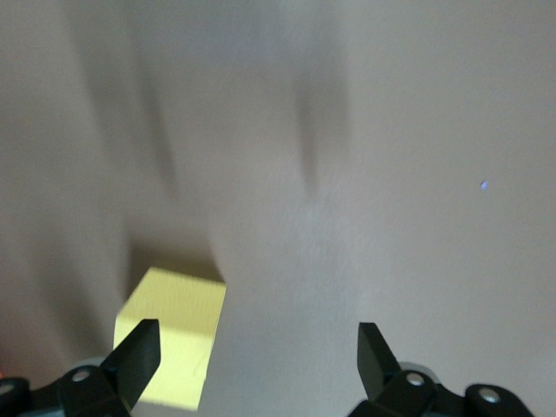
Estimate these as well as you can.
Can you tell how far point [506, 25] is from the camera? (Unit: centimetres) 20.1 cm.
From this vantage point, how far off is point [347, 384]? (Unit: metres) 0.298 m.
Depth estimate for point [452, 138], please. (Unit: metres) 0.224 m.
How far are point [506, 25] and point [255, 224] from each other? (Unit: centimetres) 20.0 cm.
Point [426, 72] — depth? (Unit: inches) 8.2 in.
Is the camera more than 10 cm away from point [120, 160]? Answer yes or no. Yes.
